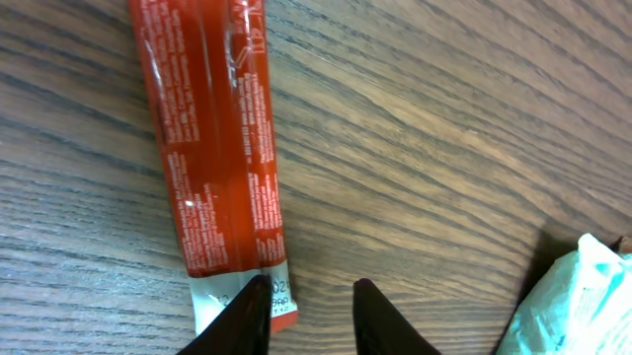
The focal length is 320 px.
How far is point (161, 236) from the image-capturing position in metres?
0.093

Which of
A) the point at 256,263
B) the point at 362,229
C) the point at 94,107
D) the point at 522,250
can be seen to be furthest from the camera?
the point at 522,250

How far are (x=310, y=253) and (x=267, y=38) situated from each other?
2.80 inches

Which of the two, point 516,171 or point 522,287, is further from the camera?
point 522,287

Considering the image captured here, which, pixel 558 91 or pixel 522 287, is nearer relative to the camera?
pixel 558 91

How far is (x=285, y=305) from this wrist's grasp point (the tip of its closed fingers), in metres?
0.019

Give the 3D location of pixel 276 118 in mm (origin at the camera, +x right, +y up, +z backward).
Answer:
(-11, 17, -94)

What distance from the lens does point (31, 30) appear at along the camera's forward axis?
0.069 m

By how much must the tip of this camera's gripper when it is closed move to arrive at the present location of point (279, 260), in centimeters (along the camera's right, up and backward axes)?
(-1.0, 0.8, -0.7)

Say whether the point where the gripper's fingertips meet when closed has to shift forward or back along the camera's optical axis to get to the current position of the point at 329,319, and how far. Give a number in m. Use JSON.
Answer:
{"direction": "forward", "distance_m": 0.032}

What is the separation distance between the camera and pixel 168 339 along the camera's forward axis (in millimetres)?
104

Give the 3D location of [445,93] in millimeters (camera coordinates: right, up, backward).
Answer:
(47, 29, -113)

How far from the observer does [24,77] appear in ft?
0.232

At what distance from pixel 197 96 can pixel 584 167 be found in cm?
18.0

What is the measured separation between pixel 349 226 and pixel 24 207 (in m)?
0.093

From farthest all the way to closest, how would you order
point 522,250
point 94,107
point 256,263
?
point 522,250 > point 256,263 > point 94,107

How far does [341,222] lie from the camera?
114mm

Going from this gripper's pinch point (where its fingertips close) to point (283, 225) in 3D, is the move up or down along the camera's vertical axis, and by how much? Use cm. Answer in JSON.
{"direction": "up", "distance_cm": 1.9}

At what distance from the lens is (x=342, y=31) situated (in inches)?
3.66

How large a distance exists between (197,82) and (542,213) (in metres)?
0.166

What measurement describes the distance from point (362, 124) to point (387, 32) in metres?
0.029

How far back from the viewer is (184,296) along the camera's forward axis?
0.101 meters

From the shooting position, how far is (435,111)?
0.373 feet

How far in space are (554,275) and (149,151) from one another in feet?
0.606

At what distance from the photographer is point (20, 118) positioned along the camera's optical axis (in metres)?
0.073

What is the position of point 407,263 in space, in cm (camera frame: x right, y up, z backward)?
(3.9, -3.6, -13.3)

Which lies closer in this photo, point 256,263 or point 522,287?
point 256,263
